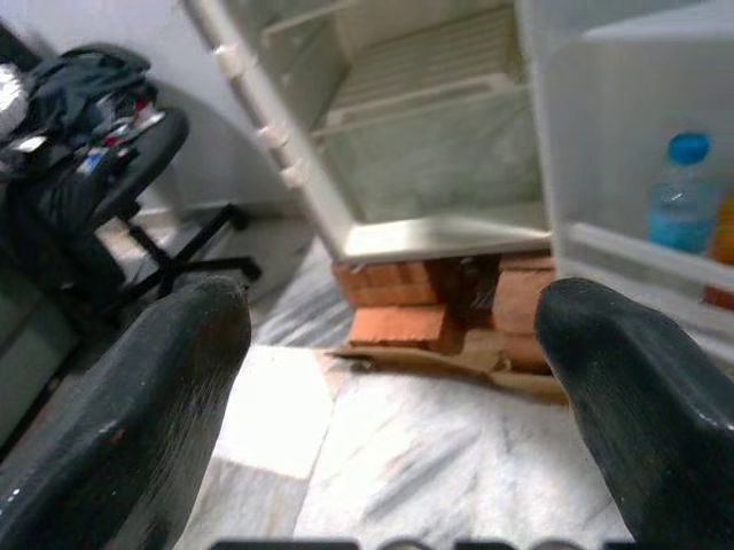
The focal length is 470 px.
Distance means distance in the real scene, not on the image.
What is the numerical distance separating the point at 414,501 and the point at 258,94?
2.372 ft

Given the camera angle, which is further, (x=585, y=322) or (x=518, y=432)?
(x=518, y=432)

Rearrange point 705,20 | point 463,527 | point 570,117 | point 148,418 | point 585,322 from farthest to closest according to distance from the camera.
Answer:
1. point 463,527
2. point 570,117
3. point 705,20
4. point 585,322
5. point 148,418

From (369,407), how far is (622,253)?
0.600 meters

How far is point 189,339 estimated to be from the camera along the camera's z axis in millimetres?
72

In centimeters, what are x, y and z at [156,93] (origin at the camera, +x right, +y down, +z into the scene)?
(-56.1, -47.7, 120.1)

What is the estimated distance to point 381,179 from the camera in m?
0.871

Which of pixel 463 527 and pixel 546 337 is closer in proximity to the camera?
pixel 546 337

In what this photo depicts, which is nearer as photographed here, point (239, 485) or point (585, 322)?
point (585, 322)

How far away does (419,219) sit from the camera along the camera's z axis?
35.79 inches

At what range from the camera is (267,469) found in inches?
37.11

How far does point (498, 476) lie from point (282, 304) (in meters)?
0.713

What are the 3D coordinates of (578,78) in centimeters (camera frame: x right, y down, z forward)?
(19.3, -18.4, 42.9)

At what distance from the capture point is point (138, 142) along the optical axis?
1101mm

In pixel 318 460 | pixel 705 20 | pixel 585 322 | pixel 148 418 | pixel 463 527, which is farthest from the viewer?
pixel 318 460

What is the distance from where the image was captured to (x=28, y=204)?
0.938m

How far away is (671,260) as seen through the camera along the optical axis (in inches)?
18.74

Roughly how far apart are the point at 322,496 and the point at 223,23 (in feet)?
2.647

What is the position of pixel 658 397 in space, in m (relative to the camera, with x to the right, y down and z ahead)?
(0.040, 0.017, 0.064)

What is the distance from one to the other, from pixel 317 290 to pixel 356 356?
0.976 feet

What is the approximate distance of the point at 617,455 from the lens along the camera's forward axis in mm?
75

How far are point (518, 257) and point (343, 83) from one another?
0.463 metres

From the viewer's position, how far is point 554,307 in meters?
0.093
